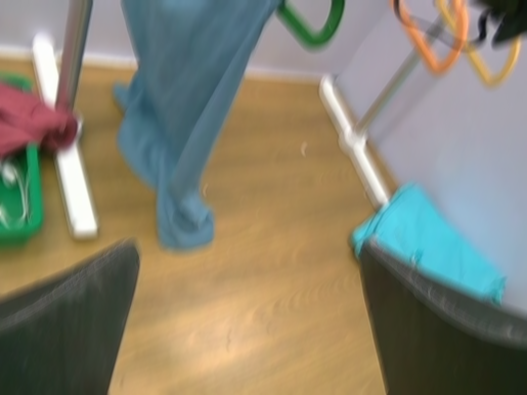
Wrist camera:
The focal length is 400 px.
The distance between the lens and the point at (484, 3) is 256 mm.
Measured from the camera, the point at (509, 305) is 806 mm away.
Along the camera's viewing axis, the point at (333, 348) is 593 mm out.
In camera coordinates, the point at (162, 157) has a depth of 596 mm.
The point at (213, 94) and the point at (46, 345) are 387 mm apart.
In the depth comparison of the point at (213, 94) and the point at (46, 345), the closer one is the point at (46, 345).
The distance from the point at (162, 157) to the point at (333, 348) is 381 mm.
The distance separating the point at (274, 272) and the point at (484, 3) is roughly 460 mm.
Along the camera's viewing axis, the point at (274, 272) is 626 mm out.
